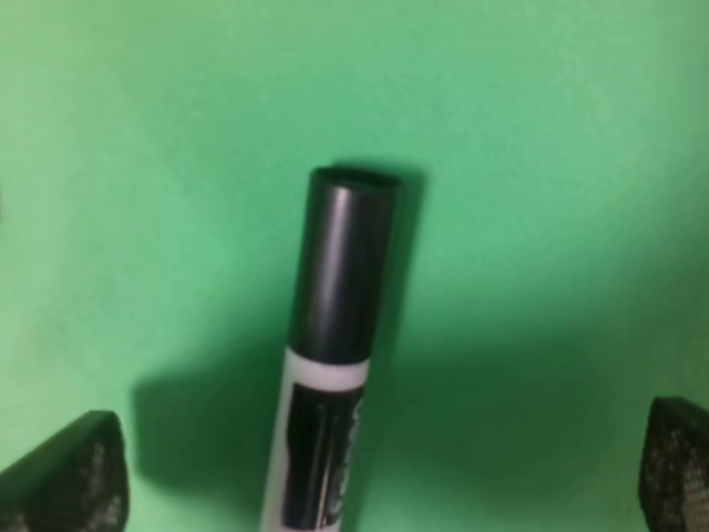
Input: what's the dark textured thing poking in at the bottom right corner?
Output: one of the gripper's fingertips
Input: Taking 20 cm as the threshold, is the pen at pixel (x=334, y=331) beyond it from the camera? Yes or no?
Output: no
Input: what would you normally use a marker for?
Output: It's used for writing or drawing on surfaces.
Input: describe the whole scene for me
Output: A marker with a black cap and a black and white body lies on a plain green surface, running off the bottom of the frame. Dark gripper fingertips show at the lower left and lower right, and soft shadows fall across the surface. The picture is slightly blurry.
